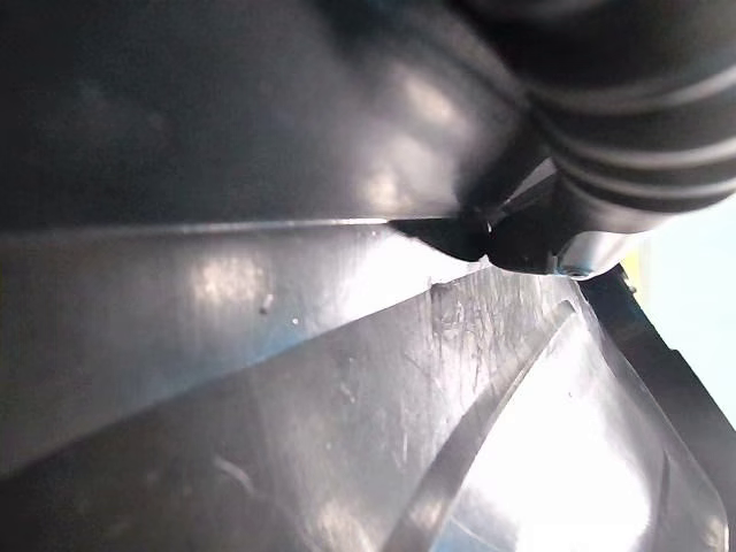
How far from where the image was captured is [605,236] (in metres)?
0.074

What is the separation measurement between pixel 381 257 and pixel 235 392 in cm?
4.4

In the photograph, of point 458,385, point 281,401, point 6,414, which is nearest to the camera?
point 6,414

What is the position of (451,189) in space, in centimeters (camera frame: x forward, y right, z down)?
(8.5, 1.8, -2.4)

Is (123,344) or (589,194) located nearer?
(123,344)

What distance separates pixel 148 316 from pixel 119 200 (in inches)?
0.60

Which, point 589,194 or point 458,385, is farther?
point 458,385

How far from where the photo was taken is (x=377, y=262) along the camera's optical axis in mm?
82

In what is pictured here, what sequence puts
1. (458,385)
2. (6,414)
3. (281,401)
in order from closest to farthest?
(6,414)
(281,401)
(458,385)

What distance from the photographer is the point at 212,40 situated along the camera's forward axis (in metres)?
0.035

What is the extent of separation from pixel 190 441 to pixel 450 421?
0.064 meters

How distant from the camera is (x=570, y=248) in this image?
0.083m

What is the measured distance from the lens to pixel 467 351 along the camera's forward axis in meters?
0.103

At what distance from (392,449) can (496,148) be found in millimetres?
69

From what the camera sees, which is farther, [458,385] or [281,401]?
[458,385]

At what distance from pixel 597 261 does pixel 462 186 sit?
36mm

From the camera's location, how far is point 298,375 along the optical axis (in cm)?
6.2

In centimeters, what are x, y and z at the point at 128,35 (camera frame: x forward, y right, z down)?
(3.2, -2.3, -2.3)

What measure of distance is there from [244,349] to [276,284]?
13 millimetres

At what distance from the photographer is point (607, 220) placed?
0.227ft

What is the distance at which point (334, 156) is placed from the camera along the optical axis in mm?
58

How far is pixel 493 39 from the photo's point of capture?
0.047 metres

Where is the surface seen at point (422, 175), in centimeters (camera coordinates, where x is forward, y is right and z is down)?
(7.4, 1.0, -2.4)
